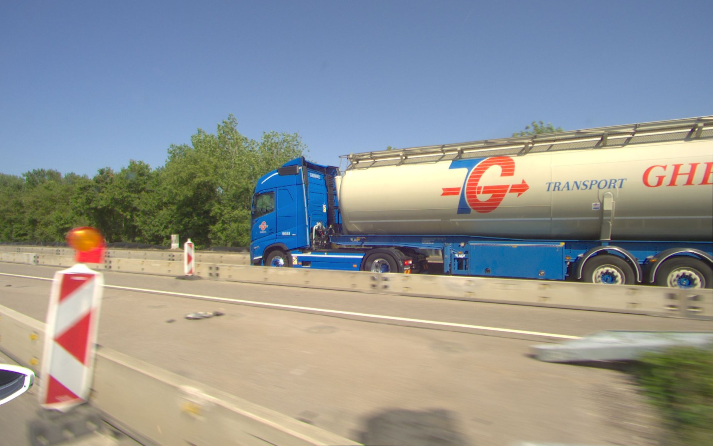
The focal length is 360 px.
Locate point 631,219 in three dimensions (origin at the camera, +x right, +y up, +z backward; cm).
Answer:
(594, 21, -789)

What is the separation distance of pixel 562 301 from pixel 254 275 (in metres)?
8.22

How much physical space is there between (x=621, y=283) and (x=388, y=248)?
19.0ft

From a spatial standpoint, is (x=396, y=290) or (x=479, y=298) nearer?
(x=479, y=298)

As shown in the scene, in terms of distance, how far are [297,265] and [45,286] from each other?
7051 millimetres

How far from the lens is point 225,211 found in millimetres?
30568

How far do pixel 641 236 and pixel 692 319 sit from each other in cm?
227

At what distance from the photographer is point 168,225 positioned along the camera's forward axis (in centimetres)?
3685

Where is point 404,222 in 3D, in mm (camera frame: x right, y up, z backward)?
(1366, 201, -10429)

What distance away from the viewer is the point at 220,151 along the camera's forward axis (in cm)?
3388

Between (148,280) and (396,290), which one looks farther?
(148,280)

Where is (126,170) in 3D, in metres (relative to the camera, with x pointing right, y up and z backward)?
(-24.98, 6.18, -39.56)

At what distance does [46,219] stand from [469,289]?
5920cm

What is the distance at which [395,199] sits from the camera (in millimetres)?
10257

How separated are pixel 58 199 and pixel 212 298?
54786 mm

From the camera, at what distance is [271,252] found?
12298 millimetres

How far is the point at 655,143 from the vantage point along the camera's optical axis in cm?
786

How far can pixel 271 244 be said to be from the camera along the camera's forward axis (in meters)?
12.3

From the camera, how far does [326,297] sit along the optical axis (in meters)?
8.75

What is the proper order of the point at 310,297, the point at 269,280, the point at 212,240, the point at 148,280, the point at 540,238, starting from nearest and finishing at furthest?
the point at 310,297 → the point at 540,238 → the point at 269,280 → the point at 148,280 → the point at 212,240

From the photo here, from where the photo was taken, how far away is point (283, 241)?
39.6 feet

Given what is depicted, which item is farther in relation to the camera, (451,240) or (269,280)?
(269,280)

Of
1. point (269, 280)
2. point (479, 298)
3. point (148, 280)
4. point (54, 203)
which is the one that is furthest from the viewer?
point (54, 203)
